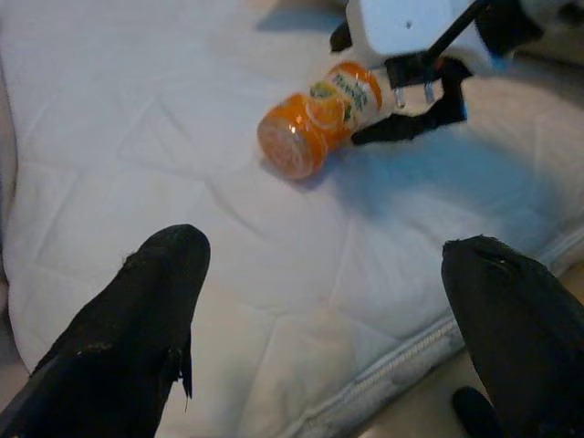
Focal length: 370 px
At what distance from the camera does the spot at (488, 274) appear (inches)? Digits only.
3.1
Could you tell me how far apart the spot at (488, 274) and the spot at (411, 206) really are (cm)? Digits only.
21.4
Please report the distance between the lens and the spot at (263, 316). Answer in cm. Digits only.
25.4
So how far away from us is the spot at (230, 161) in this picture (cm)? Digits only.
31.5
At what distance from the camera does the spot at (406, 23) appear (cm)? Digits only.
18.0
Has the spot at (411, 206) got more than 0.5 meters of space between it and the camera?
No.
